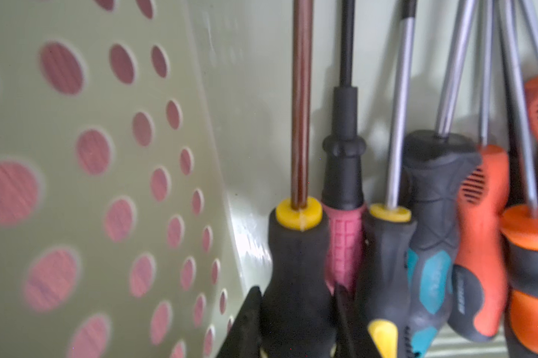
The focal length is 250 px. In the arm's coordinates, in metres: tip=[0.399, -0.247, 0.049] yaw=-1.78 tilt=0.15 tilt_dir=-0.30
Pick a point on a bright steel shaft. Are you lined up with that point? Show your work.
Bright steel shaft: at (506, 18)
Spot straight below the gripper: (300, 290)
Gap right in the picture ≈ 0.075 m
Gap up in the picture ≈ 0.091 m
Picture right, in the arm's axes = (cos(yaw), sin(yaw)) = (cos(-1.78), sin(-1.78)) = (-0.208, -0.978)
Picture up, in the arm's axes = (-sin(yaw), cos(yaw)) = (0.978, -0.208)
Move = gap right × picture right + gap up × picture up = 0.075 × (-0.208, -0.978) + 0.091 × (0.978, -0.208) = (0.073, -0.092) m
New position = tip + move = (0.399, -0.247) + (0.073, -0.092) = (0.472, -0.339) m
Distance to move = √(0.073² + (-0.092)²) = 0.117 m
Lined up (within 0.02 m)? 0.117 ≥ 0.02, so no
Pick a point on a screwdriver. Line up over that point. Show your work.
Screwdriver: at (381, 288)
Spot straight below the gripper: (300, 290)
Gap right in the picture ≈ 0.028 m
Gap up in the picture ≈ 0.006 m
Picture right, in the arm's axes = (cos(yaw), sin(yaw)) = (cos(-1.78), sin(-1.78)) = (-0.208, -0.978)
Picture up, in the arm's axes = (-sin(yaw), cos(yaw)) = (0.978, -0.208)
Move = gap right × picture right + gap up × picture up = 0.028 × (-0.208, -0.978) + 0.006 × (0.978, -0.208) = (0.000, -0.029) m
New position = tip + move = (0.399, -0.247) + (0.000, -0.029) = (0.399, -0.276) m
Distance to move = √(0.000² + (-0.029)²) = 0.029 m
Lined up to begin with (within 0.02 m)? 0.029 ≥ 0.02, so no
